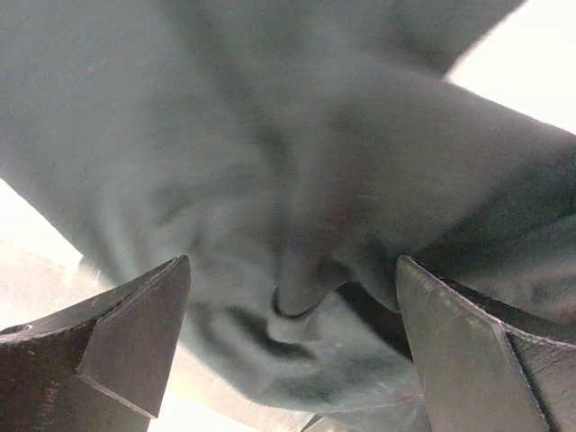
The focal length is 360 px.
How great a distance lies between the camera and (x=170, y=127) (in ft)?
0.435

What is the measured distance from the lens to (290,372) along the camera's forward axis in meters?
0.197

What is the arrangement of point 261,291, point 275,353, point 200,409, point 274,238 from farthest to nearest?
1. point 200,409
2. point 275,353
3. point 261,291
4. point 274,238

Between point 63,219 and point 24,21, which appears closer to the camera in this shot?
point 24,21

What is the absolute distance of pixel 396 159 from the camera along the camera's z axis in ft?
0.379

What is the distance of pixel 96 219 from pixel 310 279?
10.8 cm

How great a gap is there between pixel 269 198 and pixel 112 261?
0.105 metres

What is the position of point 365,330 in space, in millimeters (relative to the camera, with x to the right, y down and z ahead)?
(31, 48, 155)

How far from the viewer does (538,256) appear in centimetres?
11.3

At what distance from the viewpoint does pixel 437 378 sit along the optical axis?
4.17 inches

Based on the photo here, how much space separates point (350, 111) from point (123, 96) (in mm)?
82

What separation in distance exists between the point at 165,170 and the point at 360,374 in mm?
135

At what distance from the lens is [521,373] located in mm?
67

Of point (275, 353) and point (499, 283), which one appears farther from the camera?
point (275, 353)

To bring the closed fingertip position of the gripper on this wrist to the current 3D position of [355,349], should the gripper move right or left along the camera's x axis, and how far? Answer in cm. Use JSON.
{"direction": "right", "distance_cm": 3.0}

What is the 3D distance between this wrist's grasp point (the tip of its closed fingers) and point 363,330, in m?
0.044

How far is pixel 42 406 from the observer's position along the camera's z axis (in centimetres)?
6.4

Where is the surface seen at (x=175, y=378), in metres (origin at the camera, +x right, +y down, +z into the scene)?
(-0.086, 0.113, 0.254)

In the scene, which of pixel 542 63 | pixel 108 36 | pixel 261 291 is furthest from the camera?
pixel 261 291

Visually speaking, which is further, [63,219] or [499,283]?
[63,219]

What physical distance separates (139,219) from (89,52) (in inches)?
2.85

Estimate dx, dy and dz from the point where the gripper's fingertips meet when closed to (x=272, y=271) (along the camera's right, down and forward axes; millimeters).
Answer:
(-9, 4, 10)

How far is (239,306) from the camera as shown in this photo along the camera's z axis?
0.586 feet

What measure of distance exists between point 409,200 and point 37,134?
150 mm

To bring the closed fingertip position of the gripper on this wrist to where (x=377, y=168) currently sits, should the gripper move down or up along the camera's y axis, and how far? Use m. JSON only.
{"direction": "up", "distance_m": 0.036}

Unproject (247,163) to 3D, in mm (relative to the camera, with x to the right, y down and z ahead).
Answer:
(-18, -22, 133)

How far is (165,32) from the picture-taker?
11.0cm
